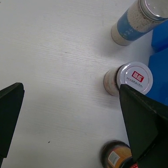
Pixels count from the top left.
Align with the dark jar located at 117,158: left or right?
Right
Euclidean distance, fingertips → the tall silver-capped cylinder located at 146,13?
7.4 inches
Could you estimate how far the dark jar located at 117,158 is from the camera?
11.2 inches
How should I move, left or right, to get my gripper in line with the short silver-lidded jar located at 133,79?
Right
How far in front of the tool tip does the short silver-lidded jar located at 133,79 sit along the tool axis, ignoring sideways offset?
3.5 inches
